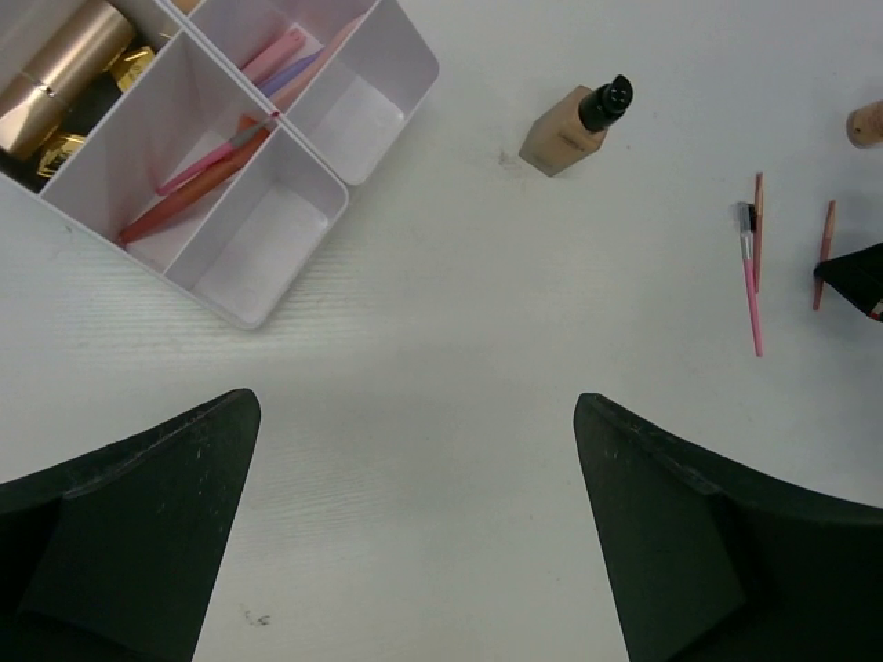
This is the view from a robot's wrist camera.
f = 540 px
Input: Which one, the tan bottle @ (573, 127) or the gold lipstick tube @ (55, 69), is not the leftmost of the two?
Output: the tan bottle
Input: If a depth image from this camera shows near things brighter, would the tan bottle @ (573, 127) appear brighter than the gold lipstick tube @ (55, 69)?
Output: no
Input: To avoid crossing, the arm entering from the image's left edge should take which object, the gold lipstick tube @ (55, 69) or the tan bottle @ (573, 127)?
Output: the gold lipstick tube
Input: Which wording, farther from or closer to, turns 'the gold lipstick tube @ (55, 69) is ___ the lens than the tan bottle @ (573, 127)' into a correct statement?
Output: closer to
